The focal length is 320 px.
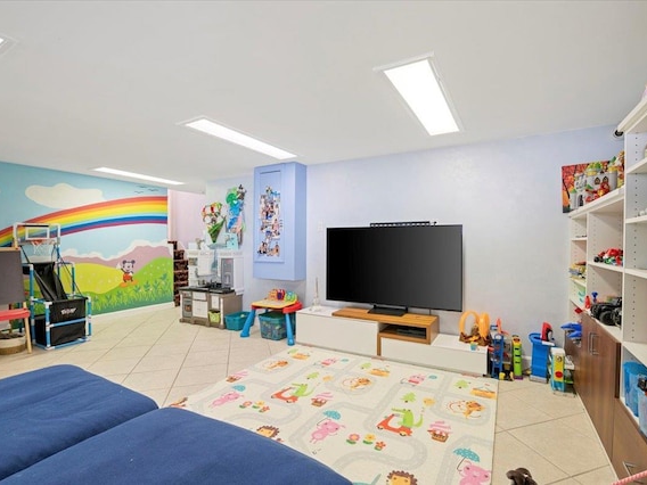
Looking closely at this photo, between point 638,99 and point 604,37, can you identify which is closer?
point 604,37

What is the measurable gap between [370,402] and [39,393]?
2.16m

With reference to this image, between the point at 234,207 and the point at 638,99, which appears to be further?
the point at 234,207

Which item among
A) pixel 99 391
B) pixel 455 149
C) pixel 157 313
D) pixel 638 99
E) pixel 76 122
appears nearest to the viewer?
pixel 99 391

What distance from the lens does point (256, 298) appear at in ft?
17.3

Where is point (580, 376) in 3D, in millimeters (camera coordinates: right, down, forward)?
(2099, 1092, 2529)

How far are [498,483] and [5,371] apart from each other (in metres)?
4.60

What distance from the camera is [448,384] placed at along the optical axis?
2.97m

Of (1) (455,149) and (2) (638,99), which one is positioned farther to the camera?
(1) (455,149)

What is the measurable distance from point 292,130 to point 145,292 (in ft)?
16.1

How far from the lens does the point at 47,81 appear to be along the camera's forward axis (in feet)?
7.37

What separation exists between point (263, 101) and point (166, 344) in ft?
11.3

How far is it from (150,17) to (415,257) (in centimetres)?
308

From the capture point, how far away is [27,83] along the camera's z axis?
229 centimetres

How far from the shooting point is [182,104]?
8.47 feet

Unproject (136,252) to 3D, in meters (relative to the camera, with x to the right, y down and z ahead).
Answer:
(-3.54, 0.18, 6.20)

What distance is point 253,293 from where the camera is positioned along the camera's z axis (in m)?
5.32

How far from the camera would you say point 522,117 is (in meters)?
2.75

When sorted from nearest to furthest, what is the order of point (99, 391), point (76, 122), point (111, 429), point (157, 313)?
point (111, 429), point (99, 391), point (76, 122), point (157, 313)

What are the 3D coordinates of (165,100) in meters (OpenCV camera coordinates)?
(-1.22, -1.10, 2.52)

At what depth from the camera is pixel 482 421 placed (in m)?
2.34

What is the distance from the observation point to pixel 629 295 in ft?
5.42

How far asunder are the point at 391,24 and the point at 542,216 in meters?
2.63
